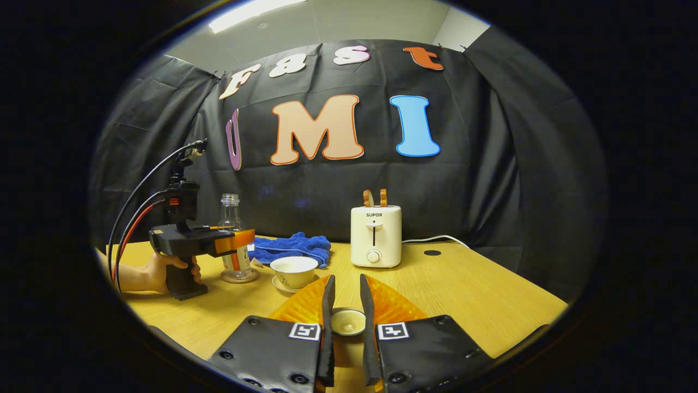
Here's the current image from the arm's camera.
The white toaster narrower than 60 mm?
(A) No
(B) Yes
A
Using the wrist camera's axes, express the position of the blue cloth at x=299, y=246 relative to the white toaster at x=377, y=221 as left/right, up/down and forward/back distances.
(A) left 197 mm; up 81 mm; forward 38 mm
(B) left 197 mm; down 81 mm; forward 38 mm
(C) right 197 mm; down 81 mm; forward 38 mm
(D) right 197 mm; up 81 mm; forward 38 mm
B
